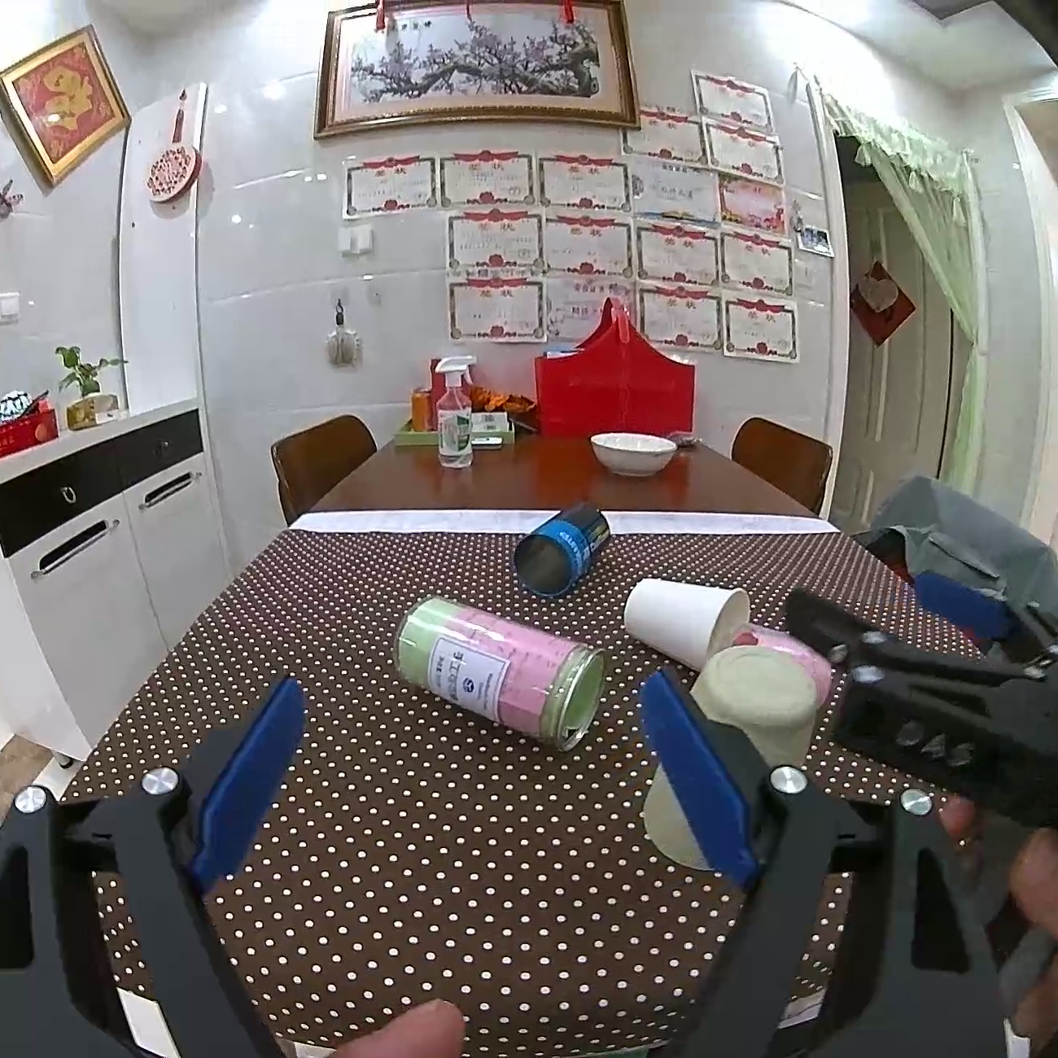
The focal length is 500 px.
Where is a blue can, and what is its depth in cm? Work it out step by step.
Pixel: (558, 553)
Edge pixels: (540, 527), (585, 572)
Span in the image = √((585 - 540)² + (572 - 527)²) = 64 px
True span ≈ 6.3 cm
Depth = focal length × true span / span in the image = 500 × 6.3 / 64 = 49.2 cm
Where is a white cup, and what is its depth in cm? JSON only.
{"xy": [690, 622], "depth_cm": 34.3}
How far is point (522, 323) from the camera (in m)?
1.322
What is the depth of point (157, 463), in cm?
122.7
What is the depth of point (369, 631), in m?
0.433
